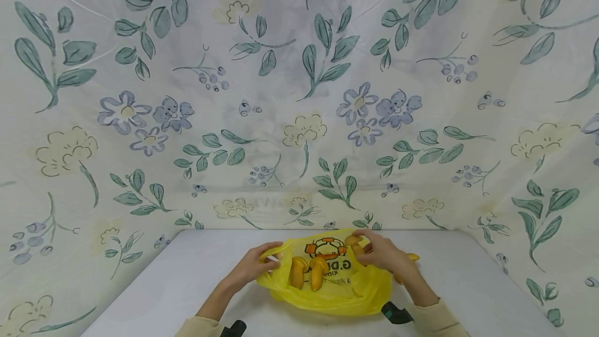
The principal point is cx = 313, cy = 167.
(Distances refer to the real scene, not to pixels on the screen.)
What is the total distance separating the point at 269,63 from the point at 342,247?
0.57 meters

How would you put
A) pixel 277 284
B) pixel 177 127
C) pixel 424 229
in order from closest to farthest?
pixel 277 284 → pixel 177 127 → pixel 424 229

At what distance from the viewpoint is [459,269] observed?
650mm

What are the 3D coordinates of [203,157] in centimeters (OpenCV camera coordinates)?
(-32.9, -3.3, 68.0)

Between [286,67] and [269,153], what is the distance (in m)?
0.26

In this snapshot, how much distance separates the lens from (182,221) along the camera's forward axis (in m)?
0.78

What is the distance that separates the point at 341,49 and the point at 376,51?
0.272 feet

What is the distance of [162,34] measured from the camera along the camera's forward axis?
20.91 inches

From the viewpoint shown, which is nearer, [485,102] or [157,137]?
[485,102]

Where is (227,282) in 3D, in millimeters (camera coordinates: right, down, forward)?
(-175, 263, 465)

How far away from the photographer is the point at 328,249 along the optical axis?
65.2 cm

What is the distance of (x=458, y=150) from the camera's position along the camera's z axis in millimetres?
614

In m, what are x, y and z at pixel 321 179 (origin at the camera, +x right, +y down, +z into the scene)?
(0.025, 0.043, 0.689)

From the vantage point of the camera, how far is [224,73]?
574 millimetres

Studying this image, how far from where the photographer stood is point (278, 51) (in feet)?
1.79

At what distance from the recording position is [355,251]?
55.2 centimetres

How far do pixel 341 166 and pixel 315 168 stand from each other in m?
0.08

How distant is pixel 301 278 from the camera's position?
0.59 m

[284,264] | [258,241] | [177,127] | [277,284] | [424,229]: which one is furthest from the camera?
[258,241]

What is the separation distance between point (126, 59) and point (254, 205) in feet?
1.73

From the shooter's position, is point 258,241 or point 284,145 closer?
point 284,145

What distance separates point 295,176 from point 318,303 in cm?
35.8
